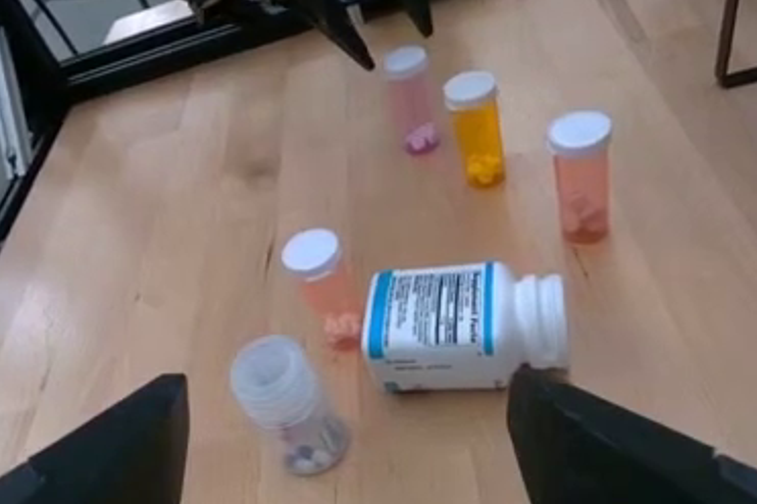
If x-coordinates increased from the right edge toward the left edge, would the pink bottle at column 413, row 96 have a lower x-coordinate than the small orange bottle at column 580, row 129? no
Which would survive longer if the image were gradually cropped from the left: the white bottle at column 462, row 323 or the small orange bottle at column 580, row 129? the small orange bottle
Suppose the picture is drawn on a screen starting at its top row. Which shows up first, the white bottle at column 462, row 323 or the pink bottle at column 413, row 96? the pink bottle
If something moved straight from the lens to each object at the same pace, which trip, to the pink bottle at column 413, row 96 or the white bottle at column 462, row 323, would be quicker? the white bottle
